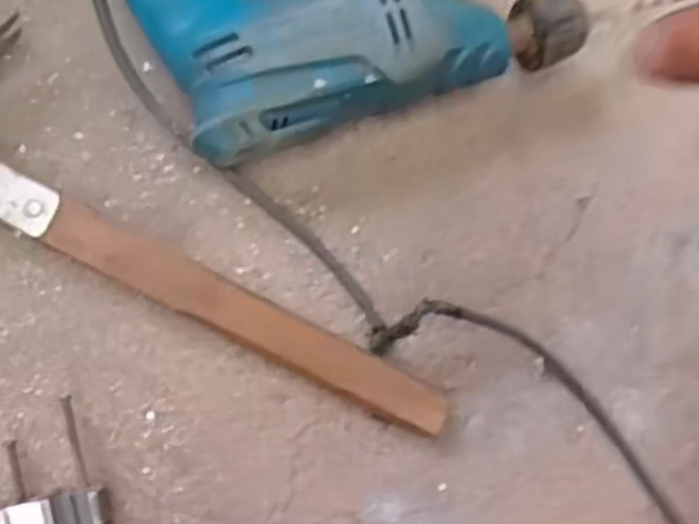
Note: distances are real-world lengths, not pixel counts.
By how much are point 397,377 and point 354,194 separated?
0.10m

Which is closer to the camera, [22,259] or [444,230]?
[22,259]

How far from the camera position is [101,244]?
0.43 metres

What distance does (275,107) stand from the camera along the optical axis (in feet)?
1.44

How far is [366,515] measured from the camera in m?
0.48

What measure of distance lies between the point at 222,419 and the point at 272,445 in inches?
1.20

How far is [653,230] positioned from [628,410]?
0.10 m

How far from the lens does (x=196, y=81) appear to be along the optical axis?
441 mm

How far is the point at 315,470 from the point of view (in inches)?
18.63

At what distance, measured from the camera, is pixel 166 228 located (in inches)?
18.31

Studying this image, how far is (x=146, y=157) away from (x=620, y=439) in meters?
0.31

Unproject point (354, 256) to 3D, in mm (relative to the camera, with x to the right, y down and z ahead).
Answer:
(2, -2, 491)

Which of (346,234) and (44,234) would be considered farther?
(346,234)

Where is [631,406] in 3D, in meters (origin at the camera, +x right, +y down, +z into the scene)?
(0.160, 0.085, 0.525)

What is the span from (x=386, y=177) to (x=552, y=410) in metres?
0.16

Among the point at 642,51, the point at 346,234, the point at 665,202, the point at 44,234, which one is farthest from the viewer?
the point at 665,202

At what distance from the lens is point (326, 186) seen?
0.49m

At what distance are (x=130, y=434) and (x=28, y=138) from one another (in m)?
0.16

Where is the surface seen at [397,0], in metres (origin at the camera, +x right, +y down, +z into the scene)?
(0.021, -0.125, 0.456)

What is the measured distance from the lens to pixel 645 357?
0.53 metres

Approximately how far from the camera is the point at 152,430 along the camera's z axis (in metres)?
0.45

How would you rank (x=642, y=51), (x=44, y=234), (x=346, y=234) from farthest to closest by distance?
1. (x=346, y=234)
2. (x=44, y=234)
3. (x=642, y=51)
